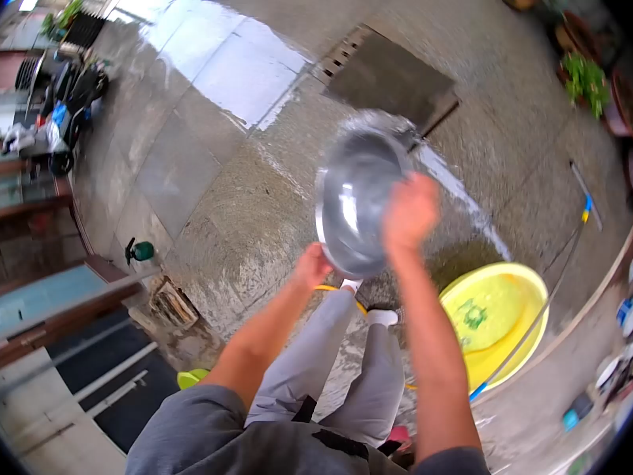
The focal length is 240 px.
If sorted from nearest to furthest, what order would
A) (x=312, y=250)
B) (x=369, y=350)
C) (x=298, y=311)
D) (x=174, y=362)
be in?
1. (x=298, y=311)
2. (x=312, y=250)
3. (x=369, y=350)
4. (x=174, y=362)

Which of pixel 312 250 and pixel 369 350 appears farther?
pixel 369 350

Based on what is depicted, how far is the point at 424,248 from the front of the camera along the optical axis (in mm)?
990

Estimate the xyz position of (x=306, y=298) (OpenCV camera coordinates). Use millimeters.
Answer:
(-21, 134, 527)

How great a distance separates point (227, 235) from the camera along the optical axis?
3.988 feet

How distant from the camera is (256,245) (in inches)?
46.49

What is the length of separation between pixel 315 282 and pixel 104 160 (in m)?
2.378

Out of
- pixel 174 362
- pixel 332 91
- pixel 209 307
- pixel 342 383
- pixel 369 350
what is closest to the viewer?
pixel 369 350

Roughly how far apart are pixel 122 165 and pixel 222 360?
6.231 feet

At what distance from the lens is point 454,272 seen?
0.969 metres

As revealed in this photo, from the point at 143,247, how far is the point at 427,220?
1.629 metres

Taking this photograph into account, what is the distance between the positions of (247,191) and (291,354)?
2.691 ft

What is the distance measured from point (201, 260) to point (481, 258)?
1.459 metres

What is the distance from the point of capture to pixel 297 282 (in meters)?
0.516

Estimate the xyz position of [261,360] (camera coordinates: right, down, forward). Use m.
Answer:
(-0.091, 0.212, 0.370)

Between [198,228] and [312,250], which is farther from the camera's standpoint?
[198,228]

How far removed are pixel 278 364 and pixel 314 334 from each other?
0.147 m

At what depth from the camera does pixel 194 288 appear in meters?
1.355

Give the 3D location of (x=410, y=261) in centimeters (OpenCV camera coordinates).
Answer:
(13.5, 3.6, 33.0)

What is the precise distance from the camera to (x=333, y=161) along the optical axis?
59.4 cm

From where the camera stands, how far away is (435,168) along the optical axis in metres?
0.890

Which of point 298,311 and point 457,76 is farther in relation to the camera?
point 457,76

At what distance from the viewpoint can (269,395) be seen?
0.452 metres
